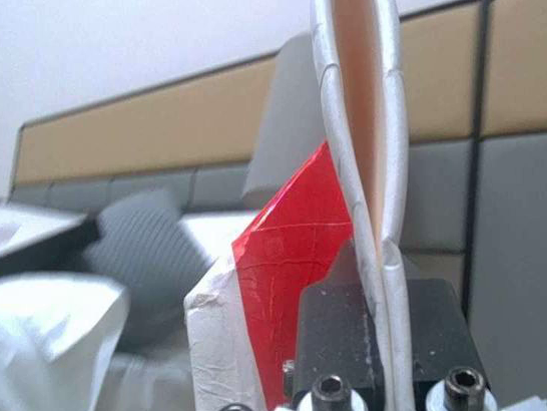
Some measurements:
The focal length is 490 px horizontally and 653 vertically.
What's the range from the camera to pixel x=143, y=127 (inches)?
67
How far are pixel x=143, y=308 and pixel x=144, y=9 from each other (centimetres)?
129
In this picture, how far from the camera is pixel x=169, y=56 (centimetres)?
170
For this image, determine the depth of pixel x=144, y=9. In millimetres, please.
1858
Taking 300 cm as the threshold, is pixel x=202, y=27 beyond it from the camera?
No.
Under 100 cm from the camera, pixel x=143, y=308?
Yes.
